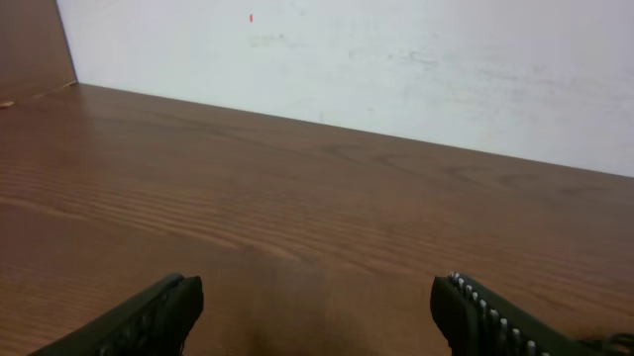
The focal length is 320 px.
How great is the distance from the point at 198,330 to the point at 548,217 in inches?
18.33

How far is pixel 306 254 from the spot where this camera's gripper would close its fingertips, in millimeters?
240

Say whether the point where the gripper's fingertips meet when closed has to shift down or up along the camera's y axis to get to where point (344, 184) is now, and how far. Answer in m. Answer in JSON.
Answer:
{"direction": "up", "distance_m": 0.025}

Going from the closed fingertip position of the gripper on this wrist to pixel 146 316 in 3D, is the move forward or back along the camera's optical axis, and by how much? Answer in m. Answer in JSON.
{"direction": "back", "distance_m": 0.022}

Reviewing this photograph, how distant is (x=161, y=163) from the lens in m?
0.435

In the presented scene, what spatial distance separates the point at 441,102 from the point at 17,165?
631mm

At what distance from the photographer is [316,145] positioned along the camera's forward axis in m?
0.543

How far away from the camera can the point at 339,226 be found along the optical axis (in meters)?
0.373

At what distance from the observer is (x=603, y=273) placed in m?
0.366

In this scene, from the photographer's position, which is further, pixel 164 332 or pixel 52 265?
pixel 52 265

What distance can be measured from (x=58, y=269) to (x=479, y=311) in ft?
1.102

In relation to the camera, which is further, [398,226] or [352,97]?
[352,97]

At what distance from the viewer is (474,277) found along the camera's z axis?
1.098ft

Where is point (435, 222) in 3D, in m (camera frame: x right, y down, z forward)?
(0.146, 0.055, 0.405)

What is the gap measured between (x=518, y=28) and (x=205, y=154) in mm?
527

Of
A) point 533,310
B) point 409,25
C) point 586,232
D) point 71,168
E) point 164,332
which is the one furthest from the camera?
point 409,25

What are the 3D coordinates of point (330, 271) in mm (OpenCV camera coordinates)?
(10, 91, 316)

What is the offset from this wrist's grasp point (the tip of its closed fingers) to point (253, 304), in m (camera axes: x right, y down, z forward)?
(-0.056, 0.074, 0.179)

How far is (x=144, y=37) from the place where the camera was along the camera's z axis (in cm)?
58.5

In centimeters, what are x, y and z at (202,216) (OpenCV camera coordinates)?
(-13.1, 4.2, 35.9)

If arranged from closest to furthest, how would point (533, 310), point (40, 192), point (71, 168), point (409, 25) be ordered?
1. point (533, 310)
2. point (40, 192)
3. point (71, 168)
4. point (409, 25)

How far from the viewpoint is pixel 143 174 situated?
41.0cm

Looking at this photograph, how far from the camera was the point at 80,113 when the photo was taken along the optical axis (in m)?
0.532

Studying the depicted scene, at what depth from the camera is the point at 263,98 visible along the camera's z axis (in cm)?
61.5

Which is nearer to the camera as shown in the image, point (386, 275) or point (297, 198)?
point (386, 275)

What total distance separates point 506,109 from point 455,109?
0.089m

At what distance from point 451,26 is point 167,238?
0.517 m
